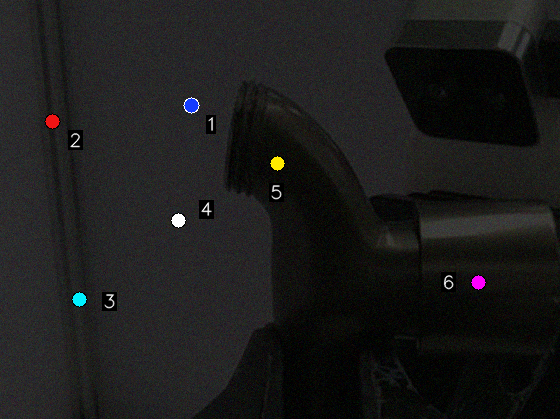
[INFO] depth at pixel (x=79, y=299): 94cm.
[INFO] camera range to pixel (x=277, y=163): 12cm.
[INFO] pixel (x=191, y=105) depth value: 83cm.
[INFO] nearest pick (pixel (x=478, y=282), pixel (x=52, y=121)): Pixel (x=478, y=282).
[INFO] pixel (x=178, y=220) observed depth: 87cm.
